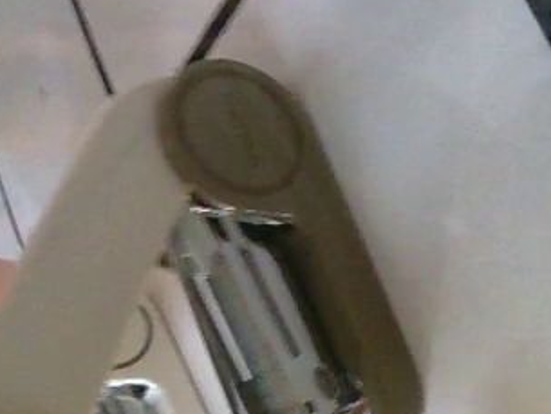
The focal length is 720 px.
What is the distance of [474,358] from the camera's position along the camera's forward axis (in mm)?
96

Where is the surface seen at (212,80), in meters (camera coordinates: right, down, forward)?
(-0.010, -0.019, 0.112)

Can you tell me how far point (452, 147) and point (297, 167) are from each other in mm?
27

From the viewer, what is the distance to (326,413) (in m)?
0.102

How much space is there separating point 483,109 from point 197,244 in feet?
0.153

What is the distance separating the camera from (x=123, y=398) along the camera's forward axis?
0.527ft

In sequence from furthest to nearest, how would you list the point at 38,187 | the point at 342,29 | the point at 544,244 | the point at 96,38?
the point at 38,187 → the point at 96,38 → the point at 342,29 → the point at 544,244

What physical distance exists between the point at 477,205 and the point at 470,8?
0.024 m

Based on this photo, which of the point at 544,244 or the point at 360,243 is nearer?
the point at 544,244

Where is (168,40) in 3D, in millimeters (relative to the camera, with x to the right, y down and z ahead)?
(-21, -33, 147)

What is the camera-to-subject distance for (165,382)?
159 mm

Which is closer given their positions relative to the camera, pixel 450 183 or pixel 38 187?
pixel 450 183

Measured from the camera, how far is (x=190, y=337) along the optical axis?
0.160m

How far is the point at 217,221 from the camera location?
10.9 cm

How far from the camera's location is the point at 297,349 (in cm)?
10.4

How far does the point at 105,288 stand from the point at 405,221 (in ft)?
0.141

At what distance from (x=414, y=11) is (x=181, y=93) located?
3.6 centimetres

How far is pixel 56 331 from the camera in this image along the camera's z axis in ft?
0.270

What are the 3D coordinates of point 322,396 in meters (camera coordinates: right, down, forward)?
(0.007, 0.028, 0.103)

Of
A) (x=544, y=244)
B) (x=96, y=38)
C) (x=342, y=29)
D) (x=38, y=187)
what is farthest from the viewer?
(x=38, y=187)

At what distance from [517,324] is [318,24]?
2.10 inches

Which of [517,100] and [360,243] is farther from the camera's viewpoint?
[360,243]

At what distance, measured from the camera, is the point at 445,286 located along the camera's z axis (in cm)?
9.8
